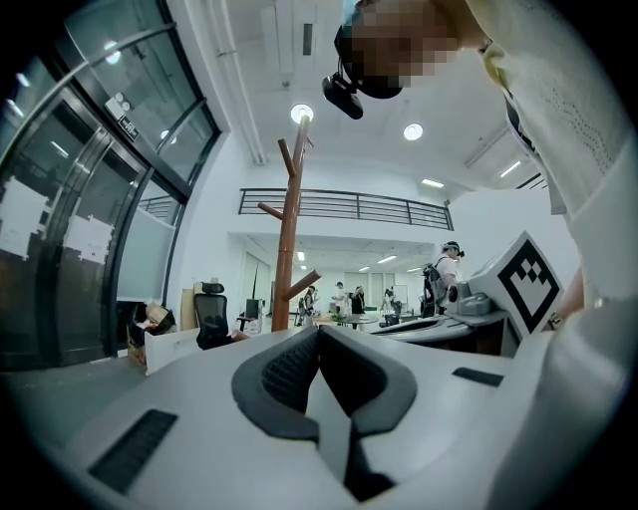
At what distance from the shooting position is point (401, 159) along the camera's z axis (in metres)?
4.235

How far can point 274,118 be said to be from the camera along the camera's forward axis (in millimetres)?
3121

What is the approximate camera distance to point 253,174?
13.985 feet

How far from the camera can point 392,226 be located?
3736mm

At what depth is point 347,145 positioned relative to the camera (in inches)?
158.57

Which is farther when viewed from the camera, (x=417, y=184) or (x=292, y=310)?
(x=292, y=310)

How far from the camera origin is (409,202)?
4.087 m

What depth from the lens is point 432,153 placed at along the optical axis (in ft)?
12.405

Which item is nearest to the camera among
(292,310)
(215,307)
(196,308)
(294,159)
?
(294,159)

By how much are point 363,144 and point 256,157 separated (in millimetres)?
3389

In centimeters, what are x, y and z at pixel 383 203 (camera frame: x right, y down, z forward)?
(186.5, -145.4, 404.1)

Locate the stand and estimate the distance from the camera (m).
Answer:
(287, 240), 0.292 m

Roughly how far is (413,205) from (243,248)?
5.566 m

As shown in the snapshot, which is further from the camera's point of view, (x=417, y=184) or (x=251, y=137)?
(x=417, y=184)

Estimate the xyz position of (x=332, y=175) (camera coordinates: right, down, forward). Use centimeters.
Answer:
(42.5, -243.5, 436.4)

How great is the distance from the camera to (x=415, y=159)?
4.135 m

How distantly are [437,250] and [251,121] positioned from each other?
6.120 metres

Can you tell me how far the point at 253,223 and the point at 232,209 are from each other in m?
0.786
